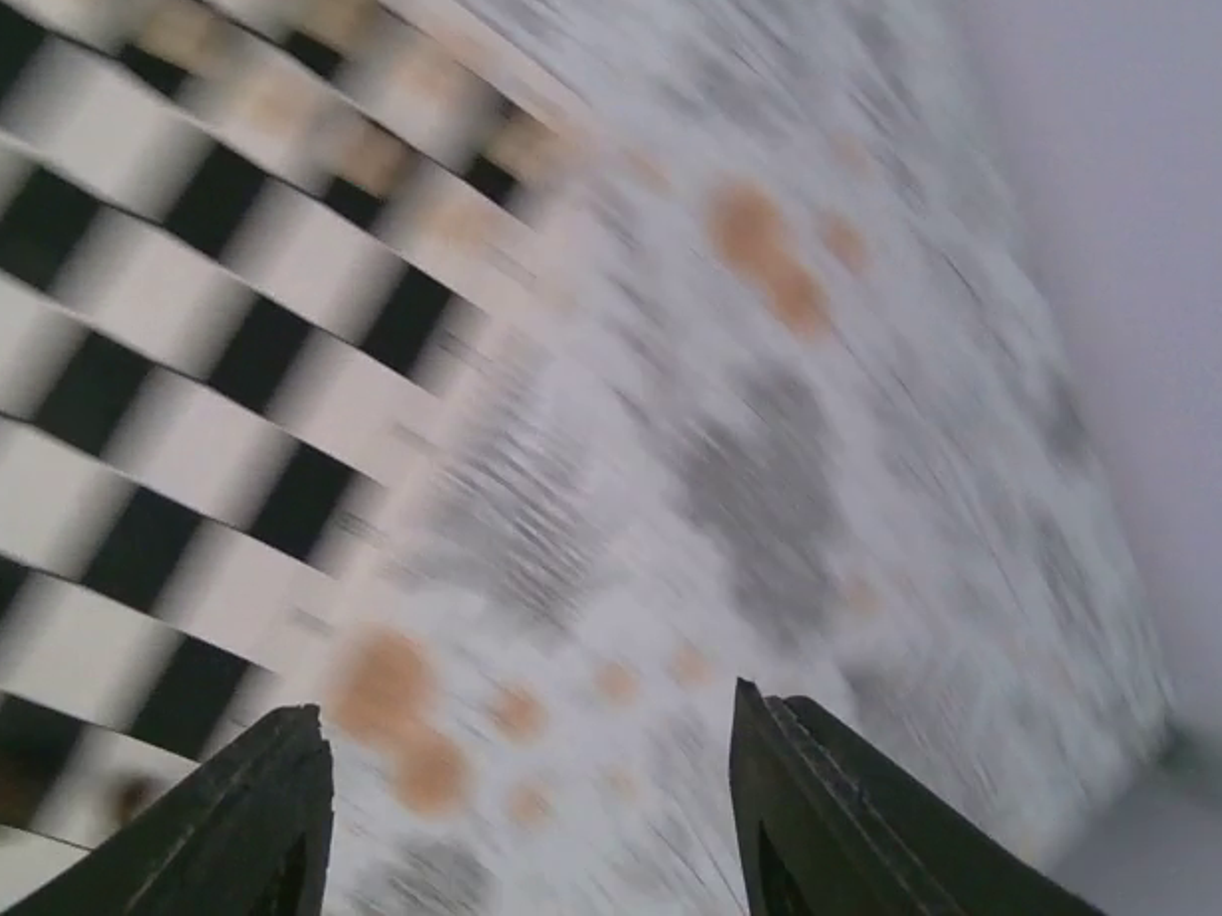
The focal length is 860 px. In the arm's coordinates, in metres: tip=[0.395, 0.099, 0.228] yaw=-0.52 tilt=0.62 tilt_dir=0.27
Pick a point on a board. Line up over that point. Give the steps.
Board: pixel (122, 211)
Spot straight below the gripper: (274, 540)
Offset right in the image ≈ -0.046 m
Offset up in the image ≈ 0.106 m
Image right, in the arm's axes = (cos(yaw), sin(yaw)) = (cos(-0.52), sin(-0.52)) = (0.868, -0.497)
Image up, in the arm's axes = (-sin(yaw), cos(yaw)) = (0.497, 0.868)
Move = offset right × image right + offset up × image up = -0.046 × (0.868, -0.497) + 0.106 × (0.497, 0.868) = (0.013, 0.115) m
Goal = tip + move = (0.395, 0.099) + (0.013, 0.115) = (0.408, 0.214) m
Distance to move = √(0.013² + 0.115²) = 0.116 m
Lined up to begin with (within 0.02 m)? 0.116 ≥ 0.02, so no
